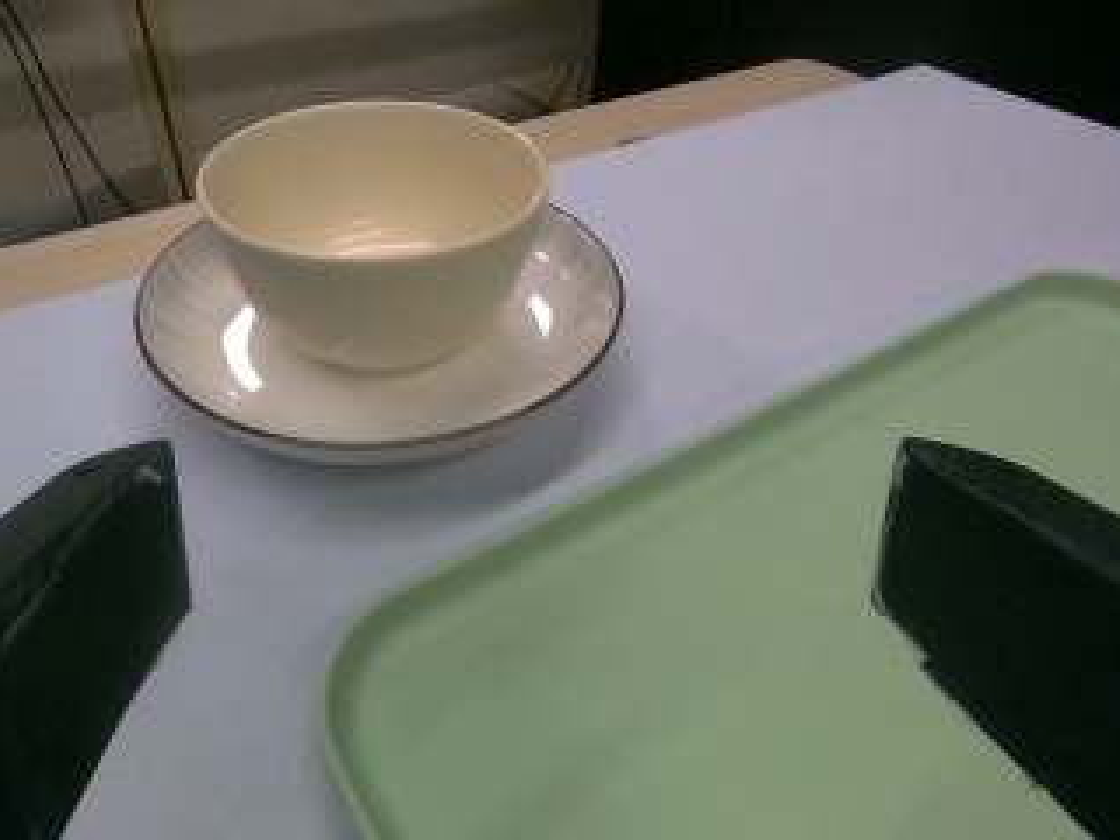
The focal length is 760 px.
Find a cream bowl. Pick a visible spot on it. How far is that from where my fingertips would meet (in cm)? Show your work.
Where the fingertips would meet: at (516, 470), depth ≈ 11.4 cm
Cream bowl: at (372, 201), depth ≈ 32.3 cm
Forward = object depth − fingertip depth = 32.3 − 11.4 = 20.9 cm
Right of the fingertips ≈ -4.3 cm
Down from the fingertips ≈ -10.1 cm
Total distance = √(forward² + right² + down²) = √(20.9² + (-4.3)² + (-10.1)²) = 23.6 cm
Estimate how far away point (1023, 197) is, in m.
0.411
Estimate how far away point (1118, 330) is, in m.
0.320
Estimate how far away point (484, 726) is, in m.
0.192
